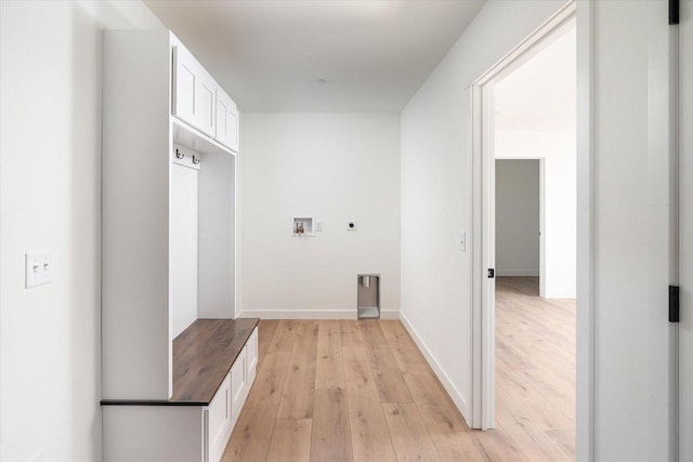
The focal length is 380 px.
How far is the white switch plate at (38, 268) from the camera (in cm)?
140.4
